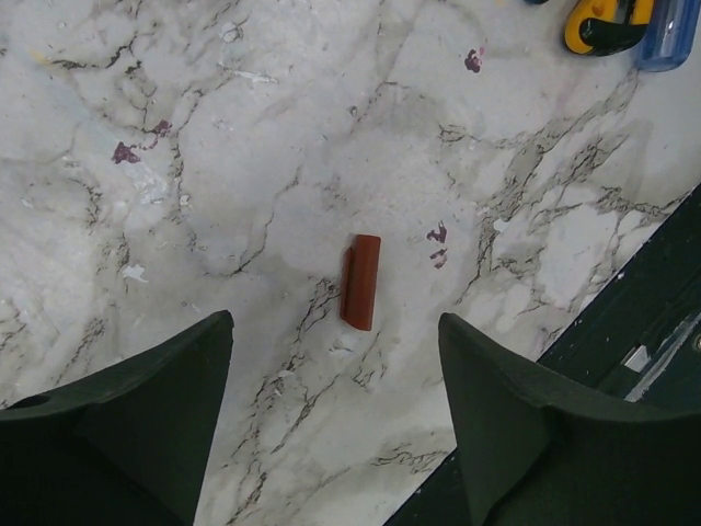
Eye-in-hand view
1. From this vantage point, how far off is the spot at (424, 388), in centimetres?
It's about 21.6 cm away.
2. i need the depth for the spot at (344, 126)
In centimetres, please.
Depth: 18.2 cm.
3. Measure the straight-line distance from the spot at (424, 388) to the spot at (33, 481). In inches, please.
They're about 7.0 in apart.
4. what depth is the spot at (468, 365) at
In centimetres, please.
About 11.1 cm.
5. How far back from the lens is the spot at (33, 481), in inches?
About 2.3 in.
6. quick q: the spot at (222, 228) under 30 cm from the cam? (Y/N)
Y
